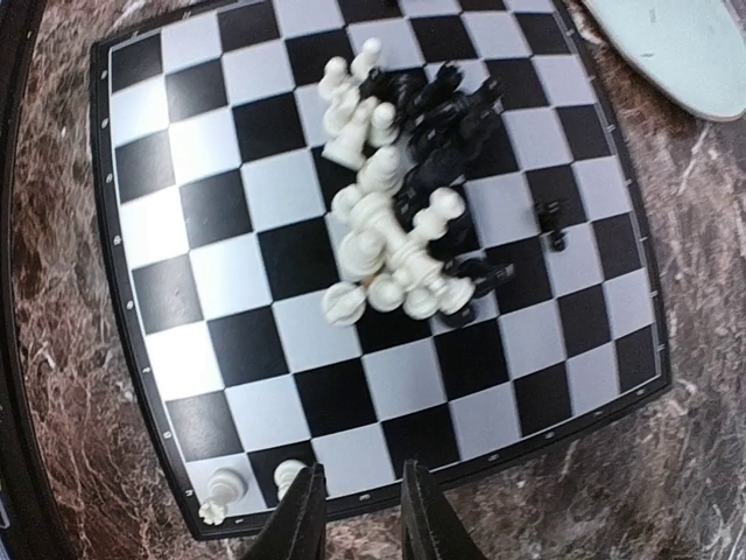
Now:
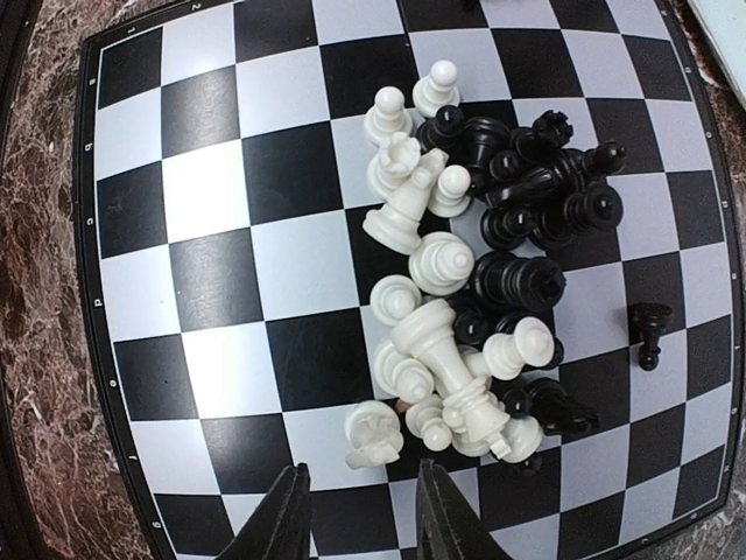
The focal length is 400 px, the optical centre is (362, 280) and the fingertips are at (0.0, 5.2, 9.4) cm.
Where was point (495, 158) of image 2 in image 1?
[412, 98]
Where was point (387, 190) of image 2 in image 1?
[338, 128]
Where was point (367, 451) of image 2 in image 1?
[337, 305]
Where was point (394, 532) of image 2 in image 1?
[370, 402]
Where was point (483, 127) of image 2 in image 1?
[403, 79]
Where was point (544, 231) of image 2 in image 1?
[455, 149]
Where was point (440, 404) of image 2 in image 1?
[389, 271]
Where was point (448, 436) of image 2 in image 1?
[398, 295]
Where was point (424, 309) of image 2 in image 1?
[369, 197]
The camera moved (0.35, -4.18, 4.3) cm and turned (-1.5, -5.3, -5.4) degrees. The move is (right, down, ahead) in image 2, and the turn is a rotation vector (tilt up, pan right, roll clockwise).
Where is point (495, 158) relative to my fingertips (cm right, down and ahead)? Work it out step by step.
In image 1: (412, 98)
Lens distortion: too large to triangulate
Depth ≈ 10.5 cm
Right of the camera ≈ 3.8 cm
Down from the camera ≈ -3.5 cm
Offset = (right, down, depth) - fingertips = (3.8, -3.5, 10.5) - (0.0, 5.2, 9.4) = (3.8, -8.7, 1.1) cm
Would the fingertips close on that exact spot? no
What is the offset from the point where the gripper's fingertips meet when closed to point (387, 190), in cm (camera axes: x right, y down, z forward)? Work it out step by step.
In image 1: (338, 128)
Lens distortion: too large to triangulate
Depth ≈ 11.9 cm
Right of the camera = (x - centre x) · depth / focal length = (387 - 362) · 11.9 / 400 = 0.7 cm
Down from the camera = (y - centre y) · depth / focal length = (190 - 280) · 11.9 / 400 = -2.7 cm
Offset = (right, down, depth) - fingertips = (0.7, -2.7, 11.9) - (0.0, 5.2, 9.4) = (0.7, -7.9, 2.5) cm
Would the fingertips close on that exact spot? no
